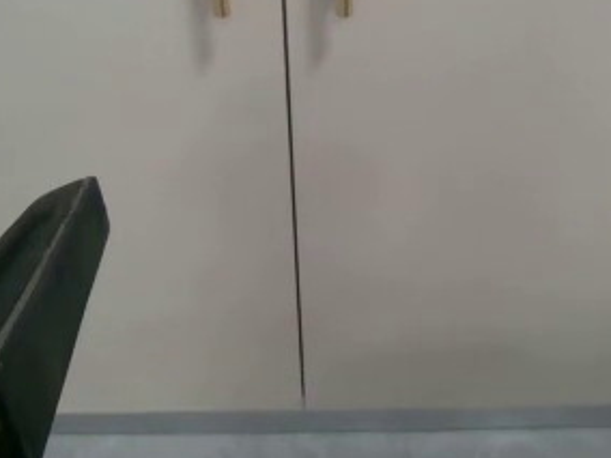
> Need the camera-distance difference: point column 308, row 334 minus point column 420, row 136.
Point column 308, row 334 is farther by 13.3 centimeters.
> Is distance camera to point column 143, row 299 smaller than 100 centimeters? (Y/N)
Y.
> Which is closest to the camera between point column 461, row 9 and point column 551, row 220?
I'd say point column 461, row 9.
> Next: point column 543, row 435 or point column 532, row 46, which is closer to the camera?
Going with point column 532, row 46.
